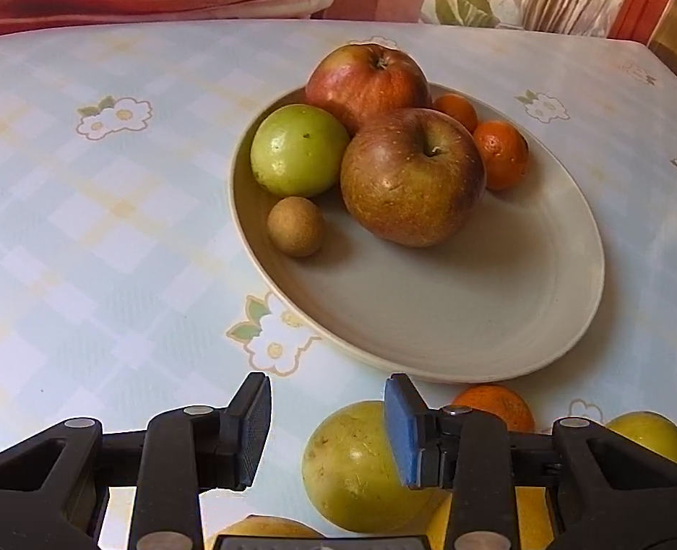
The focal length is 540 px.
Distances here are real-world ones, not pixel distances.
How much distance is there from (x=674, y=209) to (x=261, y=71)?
321 millimetres

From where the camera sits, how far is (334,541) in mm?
62

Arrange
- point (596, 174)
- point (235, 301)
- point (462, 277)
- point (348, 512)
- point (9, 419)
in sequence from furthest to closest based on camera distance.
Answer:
point (596, 174) > point (462, 277) > point (235, 301) > point (9, 419) > point (348, 512)

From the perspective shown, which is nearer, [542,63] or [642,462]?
[642,462]

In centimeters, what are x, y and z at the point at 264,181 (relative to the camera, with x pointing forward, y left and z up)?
(24.7, 3.4, 4.3)

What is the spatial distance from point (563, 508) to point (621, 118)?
1.406ft

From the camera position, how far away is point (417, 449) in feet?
0.356

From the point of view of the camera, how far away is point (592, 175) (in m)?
0.348

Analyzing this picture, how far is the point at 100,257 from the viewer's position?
9.19 inches

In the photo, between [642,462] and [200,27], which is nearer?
[642,462]

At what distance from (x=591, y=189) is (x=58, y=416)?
13.46 inches

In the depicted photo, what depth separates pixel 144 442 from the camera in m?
0.095

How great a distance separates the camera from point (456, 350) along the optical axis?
24.0 cm

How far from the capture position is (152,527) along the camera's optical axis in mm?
64

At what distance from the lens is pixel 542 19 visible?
1.952 ft

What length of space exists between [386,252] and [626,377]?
0.147m

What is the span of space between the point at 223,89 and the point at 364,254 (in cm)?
14.8

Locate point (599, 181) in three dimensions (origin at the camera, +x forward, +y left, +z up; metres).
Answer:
(0.347, -0.185, 0.065)

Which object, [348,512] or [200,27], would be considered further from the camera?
[200,27]

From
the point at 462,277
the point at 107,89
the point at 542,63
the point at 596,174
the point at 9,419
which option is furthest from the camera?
the point at 542,63

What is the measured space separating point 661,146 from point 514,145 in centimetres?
22.4

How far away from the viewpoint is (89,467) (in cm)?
8.0

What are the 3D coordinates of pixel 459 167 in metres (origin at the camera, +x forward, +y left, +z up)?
(0.226, -0.052, 0.046)
